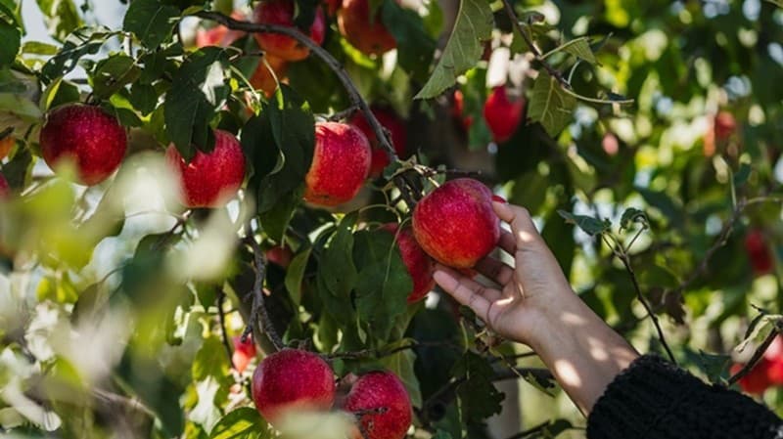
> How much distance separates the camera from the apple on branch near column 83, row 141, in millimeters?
1494 mm
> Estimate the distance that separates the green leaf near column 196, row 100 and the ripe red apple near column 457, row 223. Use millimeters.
246 mm
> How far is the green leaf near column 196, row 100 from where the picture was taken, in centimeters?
145.4 cm
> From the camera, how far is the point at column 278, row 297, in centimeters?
178.6 cm
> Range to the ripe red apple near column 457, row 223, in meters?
1.526 m
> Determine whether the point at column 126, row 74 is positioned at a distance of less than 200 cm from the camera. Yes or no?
yes
